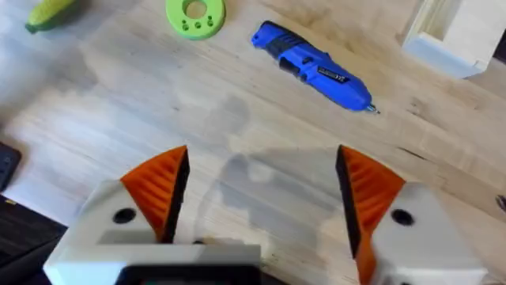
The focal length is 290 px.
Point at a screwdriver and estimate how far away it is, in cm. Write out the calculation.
Location: (312, 65)
Edge pixels: (308, 85), (328, 53)
Size in pixels = √((328 − 308)² + (85 − 53)²) = 38 px
Actual size ≈ 5.5 cm
Distance = focal length × actual size / size in pixels = 290 × 5.5 / 38 = 42.0 cm
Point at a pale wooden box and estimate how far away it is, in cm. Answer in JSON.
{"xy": [455, 36], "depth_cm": 42.8}
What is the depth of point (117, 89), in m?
0.456
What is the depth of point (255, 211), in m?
0.461
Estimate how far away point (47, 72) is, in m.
0.451
